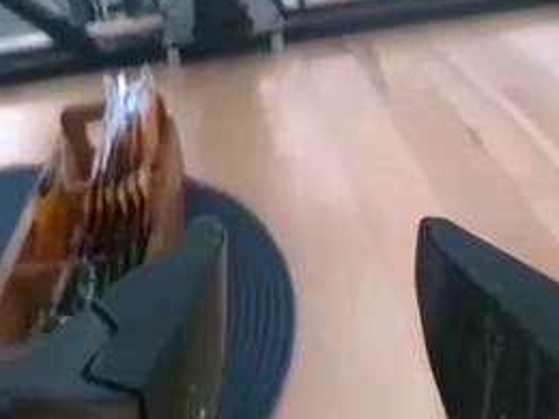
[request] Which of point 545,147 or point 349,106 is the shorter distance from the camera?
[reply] point 545,147
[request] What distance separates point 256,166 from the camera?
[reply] 50.0 cm
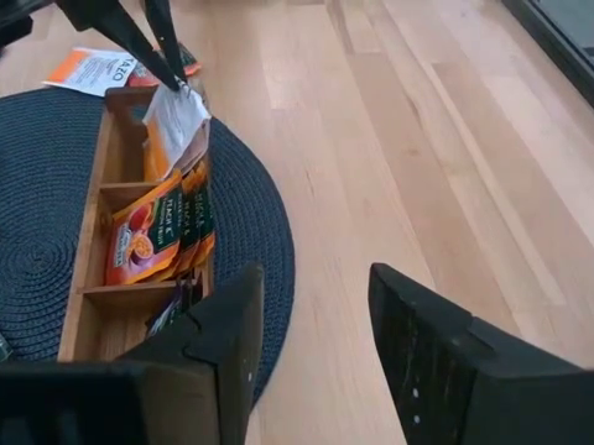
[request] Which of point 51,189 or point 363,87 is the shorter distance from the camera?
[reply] point 51,189
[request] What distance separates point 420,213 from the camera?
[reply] 33.8 cm
